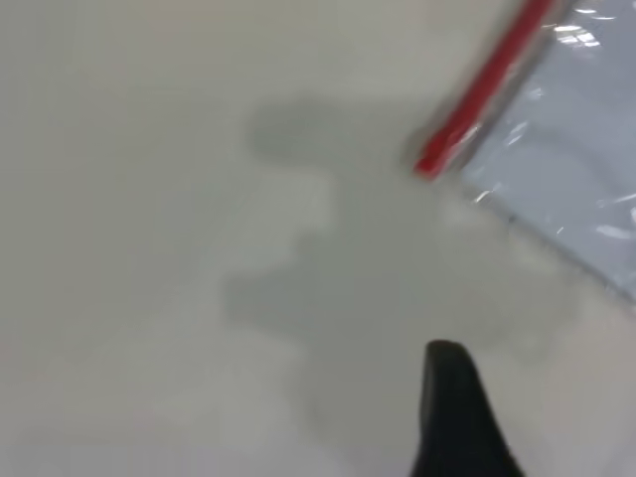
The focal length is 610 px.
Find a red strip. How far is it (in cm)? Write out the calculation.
Pixel: (440, 148)
Opposite edges: (475, 78), (496, 92)
Span in pixels = sqrt((496 - 475)**2 + (92 - 78)**2) = 25 px
True span ~ 1.1 cm
Depth = focal length * true span / span in pixels = 610 * 1.1 / 25 = 26.8 cm
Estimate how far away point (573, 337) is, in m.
0.289
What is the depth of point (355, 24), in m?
0.273
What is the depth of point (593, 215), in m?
0.278
